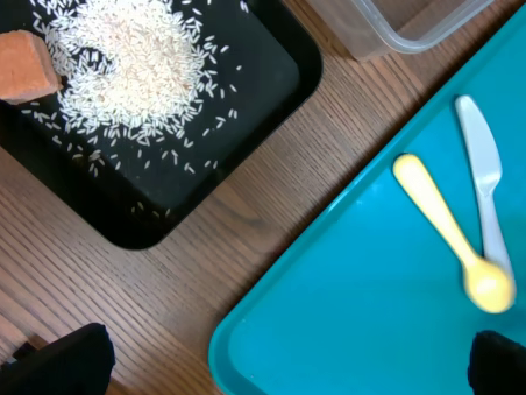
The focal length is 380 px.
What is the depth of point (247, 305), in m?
0.298
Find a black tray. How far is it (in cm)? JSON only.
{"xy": [274, 50], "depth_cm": 27.1}
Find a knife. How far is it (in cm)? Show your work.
Location: (485, 167)
Opposite edges: (470, 96), (504, 269)
Span in pixels = √((504 − 470)² + (269 − 96)²) = 176 px
True span ≈ 14.4 cm
Distance from the camera = focal length × true span ÷ span in pixels = 380 × 14.4 ÷ 176 = 31.1 cm
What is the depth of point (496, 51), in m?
0.281
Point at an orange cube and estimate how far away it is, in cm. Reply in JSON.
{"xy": [9, 54], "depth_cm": 23.3}
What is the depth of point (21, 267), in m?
0.285
